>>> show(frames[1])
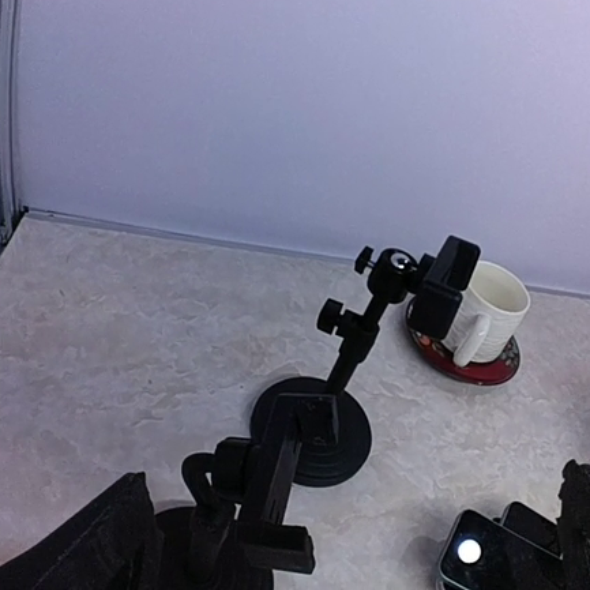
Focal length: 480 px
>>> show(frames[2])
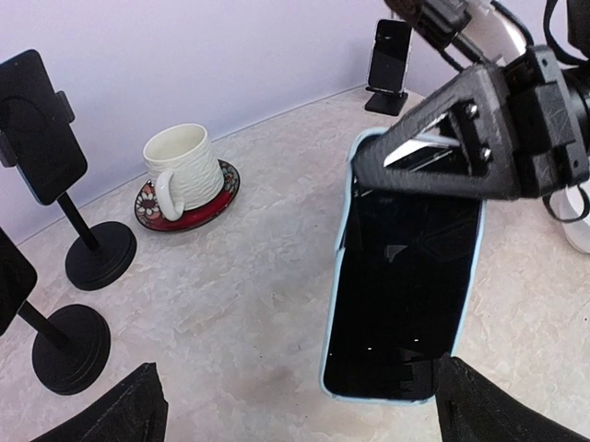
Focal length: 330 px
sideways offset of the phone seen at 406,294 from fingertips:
Right 2.2 inches.
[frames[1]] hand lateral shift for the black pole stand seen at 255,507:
Left 1.3 inches.
